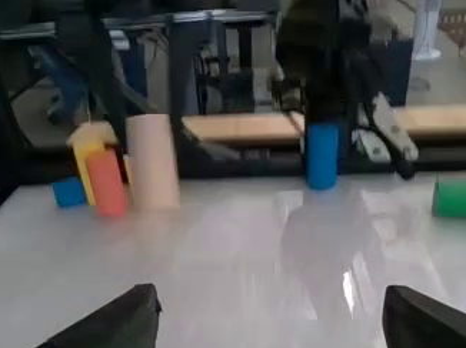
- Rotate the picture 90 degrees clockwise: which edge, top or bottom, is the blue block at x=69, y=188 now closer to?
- top
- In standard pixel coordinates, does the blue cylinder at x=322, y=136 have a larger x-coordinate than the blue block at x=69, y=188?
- yes
